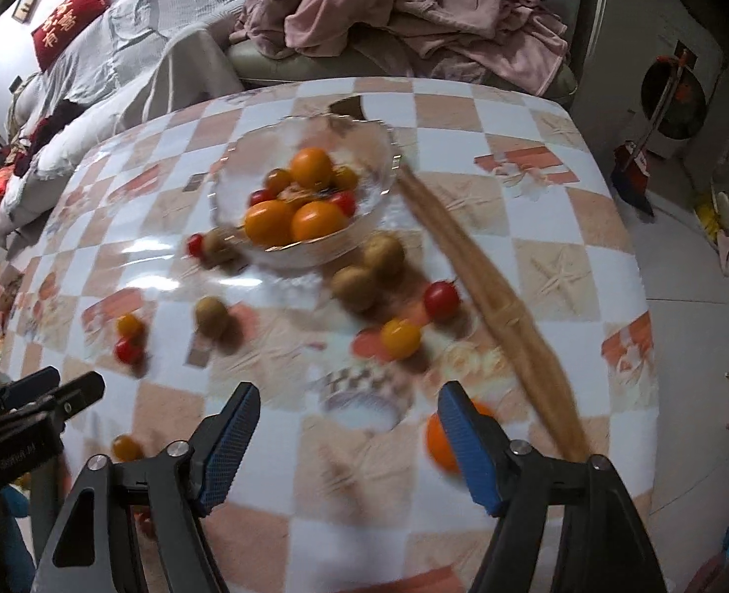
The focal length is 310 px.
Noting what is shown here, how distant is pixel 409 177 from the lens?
0.713 feet

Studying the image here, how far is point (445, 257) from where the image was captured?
19.6 centimetres

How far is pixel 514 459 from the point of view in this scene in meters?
0.07

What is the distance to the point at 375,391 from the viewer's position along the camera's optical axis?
0.16m

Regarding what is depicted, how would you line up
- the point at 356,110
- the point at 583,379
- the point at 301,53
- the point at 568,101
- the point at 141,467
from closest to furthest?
the point at 141,467 → the point at 583,379 → the point at 356,110 → the point at 568,101 → the point at 301,53

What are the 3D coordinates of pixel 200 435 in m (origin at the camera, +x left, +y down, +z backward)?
(0.050, 0.042, -0.076)

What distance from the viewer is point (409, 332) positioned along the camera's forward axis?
0.16 metres

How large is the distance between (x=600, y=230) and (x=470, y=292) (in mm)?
146

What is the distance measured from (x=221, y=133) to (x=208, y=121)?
0.05m

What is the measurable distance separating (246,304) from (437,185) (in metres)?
0.17

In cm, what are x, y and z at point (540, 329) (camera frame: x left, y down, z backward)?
(-11.3, 2.0, -17.0)

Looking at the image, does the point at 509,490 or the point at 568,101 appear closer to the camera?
the point at 509,490

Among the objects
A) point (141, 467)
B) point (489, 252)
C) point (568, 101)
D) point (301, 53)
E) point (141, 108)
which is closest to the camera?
point (141, 467)

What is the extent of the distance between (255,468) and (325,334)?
91 millimetres

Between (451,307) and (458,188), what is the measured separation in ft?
0.36

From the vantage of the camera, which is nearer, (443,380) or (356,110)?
(443,380)

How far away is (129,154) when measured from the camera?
1.009 feet

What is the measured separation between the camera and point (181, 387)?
6.72 inches

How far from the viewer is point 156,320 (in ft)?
0.63

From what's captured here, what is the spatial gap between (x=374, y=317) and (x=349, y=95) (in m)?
0.25

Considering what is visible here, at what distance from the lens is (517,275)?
18.7 cm

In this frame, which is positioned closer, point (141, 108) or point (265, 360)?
point (265, 360)

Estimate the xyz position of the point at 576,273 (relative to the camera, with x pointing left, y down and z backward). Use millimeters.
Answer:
(-155, -18, -182)
